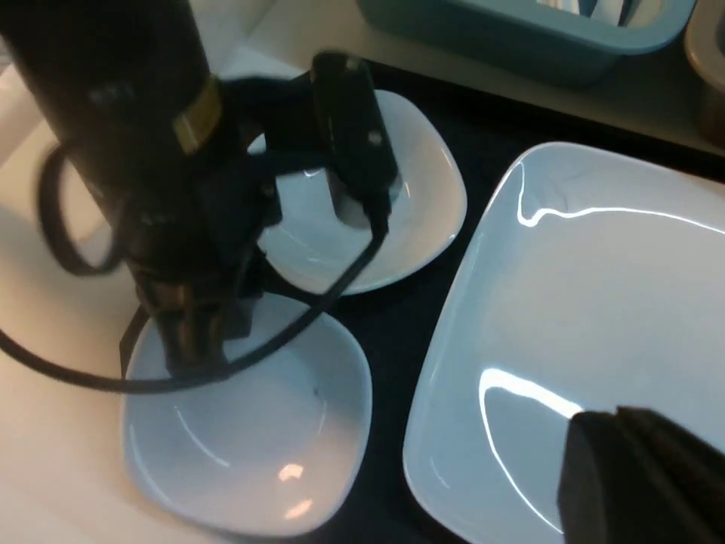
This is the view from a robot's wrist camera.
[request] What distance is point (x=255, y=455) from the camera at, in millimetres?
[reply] 387
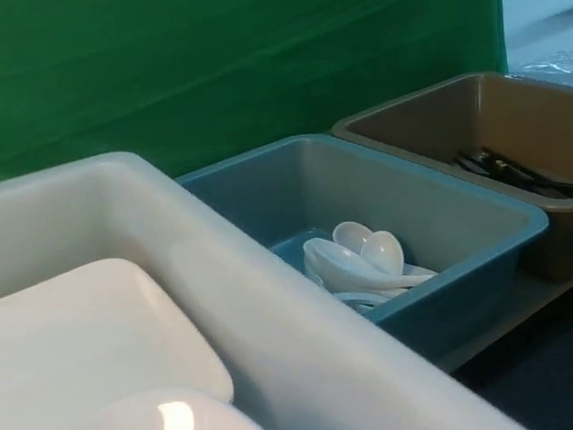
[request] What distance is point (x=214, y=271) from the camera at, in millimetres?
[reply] 516
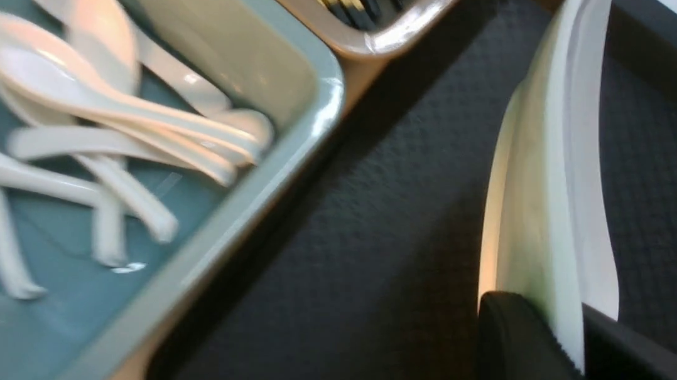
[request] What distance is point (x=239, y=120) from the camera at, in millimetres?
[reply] 326
